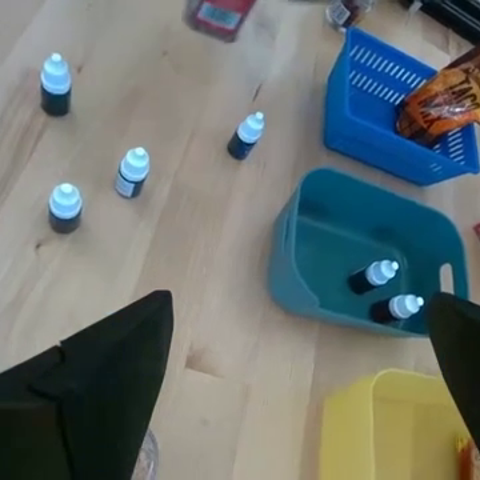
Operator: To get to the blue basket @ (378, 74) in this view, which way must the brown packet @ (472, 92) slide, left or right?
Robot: Left.
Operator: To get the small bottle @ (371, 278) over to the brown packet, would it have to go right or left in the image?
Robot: Right.
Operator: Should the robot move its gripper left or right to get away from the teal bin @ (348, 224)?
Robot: Left.
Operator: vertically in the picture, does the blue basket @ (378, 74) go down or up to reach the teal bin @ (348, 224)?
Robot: Down.
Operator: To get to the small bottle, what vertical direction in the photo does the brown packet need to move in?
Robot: Down.
